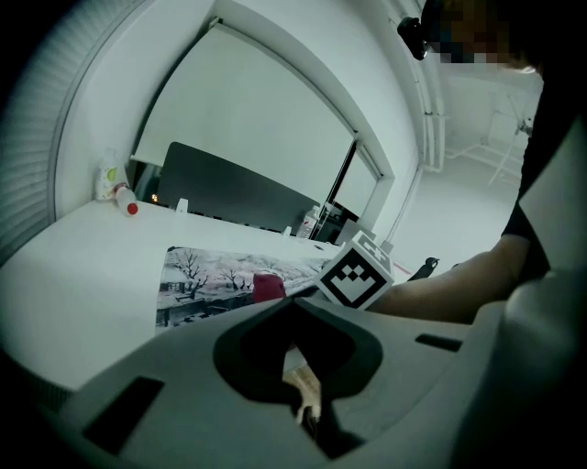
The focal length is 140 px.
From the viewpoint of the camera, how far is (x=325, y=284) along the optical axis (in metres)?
0.144

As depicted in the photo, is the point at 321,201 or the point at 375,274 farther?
the point at 321,201

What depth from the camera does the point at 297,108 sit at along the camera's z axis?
683 millimetres

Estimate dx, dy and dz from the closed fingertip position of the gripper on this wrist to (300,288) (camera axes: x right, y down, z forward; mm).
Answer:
(13, 106, 265)

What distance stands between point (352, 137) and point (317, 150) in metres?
0.442

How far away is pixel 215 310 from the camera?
0.201 meters

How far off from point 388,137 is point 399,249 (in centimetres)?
209.7

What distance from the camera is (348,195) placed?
4.620 ft

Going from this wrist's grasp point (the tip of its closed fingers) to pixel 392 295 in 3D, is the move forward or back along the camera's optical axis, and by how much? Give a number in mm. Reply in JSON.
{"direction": "forward", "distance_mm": 36}

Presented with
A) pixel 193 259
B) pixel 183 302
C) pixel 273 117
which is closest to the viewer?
pixel 183 302

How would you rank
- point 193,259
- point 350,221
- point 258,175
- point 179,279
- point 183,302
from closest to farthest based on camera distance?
point 183,302, point 179,279, point 193,259, point 258,175, point 350,221

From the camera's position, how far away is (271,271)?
0.392 meters

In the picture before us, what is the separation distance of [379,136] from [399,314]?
1.459 m

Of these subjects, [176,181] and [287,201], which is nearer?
[176,181]

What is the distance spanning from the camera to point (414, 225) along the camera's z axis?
7.134ft

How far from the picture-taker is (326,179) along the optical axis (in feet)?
3.496

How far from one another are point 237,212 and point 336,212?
126.4 centimetres

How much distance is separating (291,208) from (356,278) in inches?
25.20

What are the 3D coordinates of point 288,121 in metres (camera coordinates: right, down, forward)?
(-0.027, -0.662, 0.697)

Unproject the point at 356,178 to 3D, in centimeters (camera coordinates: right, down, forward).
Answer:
(68.1, -58.2, 136.1)

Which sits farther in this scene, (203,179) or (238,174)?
(238,174)

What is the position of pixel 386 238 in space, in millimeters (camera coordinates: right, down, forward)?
(1785, 127, 2351)

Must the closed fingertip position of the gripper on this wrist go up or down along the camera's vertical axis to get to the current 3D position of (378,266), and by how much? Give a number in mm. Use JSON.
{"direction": "up", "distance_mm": 19}

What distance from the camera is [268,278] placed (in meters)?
0.228

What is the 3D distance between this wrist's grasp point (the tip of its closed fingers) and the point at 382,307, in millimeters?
117

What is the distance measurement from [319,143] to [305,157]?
0.522 ft

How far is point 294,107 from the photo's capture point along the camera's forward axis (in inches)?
26.46
